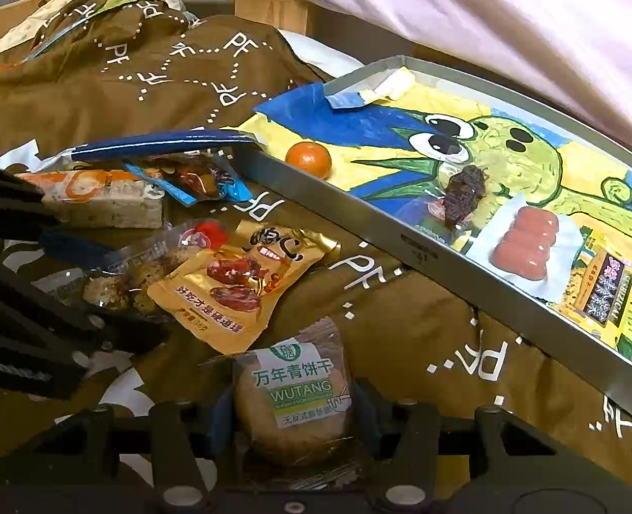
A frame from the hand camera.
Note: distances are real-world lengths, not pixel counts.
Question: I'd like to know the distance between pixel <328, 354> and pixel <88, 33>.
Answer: 16.9 inches

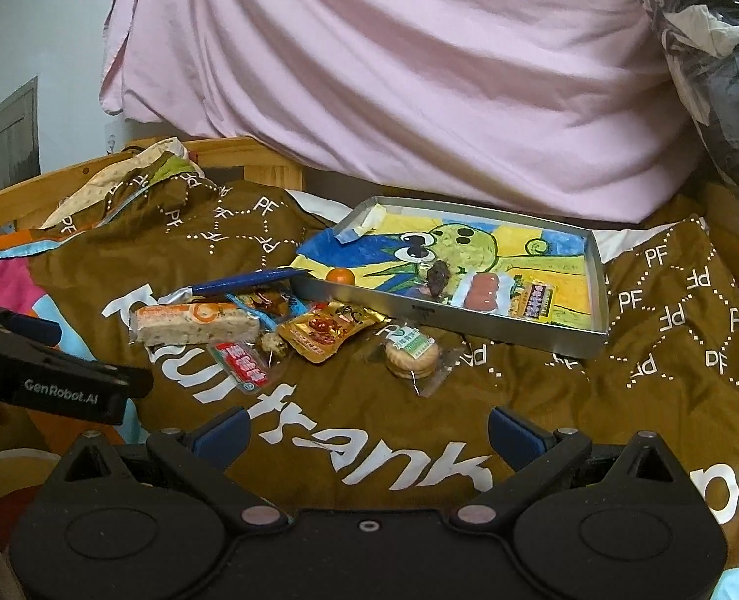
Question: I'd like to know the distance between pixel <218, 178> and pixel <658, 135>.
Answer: 31.6 inches

